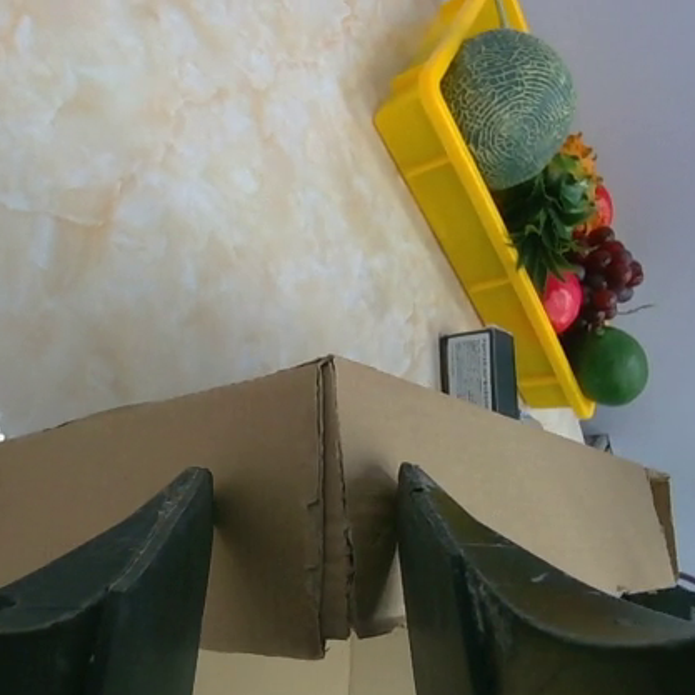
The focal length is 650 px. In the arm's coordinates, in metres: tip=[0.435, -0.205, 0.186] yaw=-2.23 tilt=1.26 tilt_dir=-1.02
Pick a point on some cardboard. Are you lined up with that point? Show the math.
Cardboard: at (302, 447)
Spot straight below the gripper: (302, 483)
Gap right in the image ≈ -0.009 m
Gap up in the image ≈ 0.007 m
Image right, in the arm's axes = (cos(yaw), sin(yaw)) = (cos(-2.23), sin(-2.23)) = (-0.612, -0.790)
Image up, in the arm's axes = (-sin(yaw), cos(yaw)) = (0.790, -0.612)
Move = gap right * image right + gap up * image up = -0.009 * (-0.612, -0.790) + 0.007 * (0.790, -0.612) = (0.011, 0.003) m
Goal = tip + move = (0.435, -0.205) + (0.011, 0.003) = (0.446, -0.202) m
Distance to move = sqrt(0.011^2 + 0.003^2) = 0.011 m
Lined up (within 0.02 m)? 0.011 < 0.02, so yes
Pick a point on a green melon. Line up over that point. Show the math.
Green melon: at (507, 82)
Spot straight below the gripper: (302, 483)
Gap right in the image ≈ 0.292 m
Gap up in the image ≈ 0.321 m
Image right, in the arm's axes = (cos(yaw), sin(yaw)) = (cos(-2.23), sin(-2.23)) = (-0.612, -0.790)
Image up, in the arm's axes = (-sin(yaw), cos(yaw)) = (0.790, -0.612)
Move = gap right * image right + gap up * image up = 0.292 * (-0.612, -0.790) + 0.321 * (0.790, -0.612) = (0.075, -0.427) m
Goal = tip + move = (0.435, -0.205) + (0.075, -0.427) = (0.510, -0.632) m
Distance to move = sqrt(0.075^2 + (-0.427)^2) = 0.434 m
Lined up before moving (within 0.02 m)? 0.434 >= 0.02, so no
